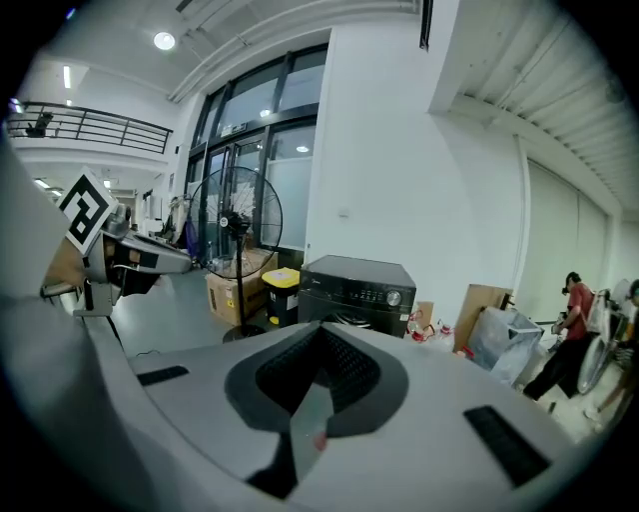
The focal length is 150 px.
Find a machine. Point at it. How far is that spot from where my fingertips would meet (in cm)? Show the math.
Where the fingertips would meet: at (313, 319), depth ≈ 10.7 cm
Machine: at (358, 291), depth ≈ 69.1 cm
Forward = object depth - fingertip depth = 69.1 - 10.7 = 58.4 cm
Right of the fingertips ≈ 17.8 cm
Down from the fingertips ≈ 15.0 cm
Total distance = √(forward² + right² + down²) = √(58.4² + 17.8² + 15.0²) = 62.9 cm
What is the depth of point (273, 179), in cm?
205.7
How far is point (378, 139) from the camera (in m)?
1.226
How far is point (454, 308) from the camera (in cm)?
115.3
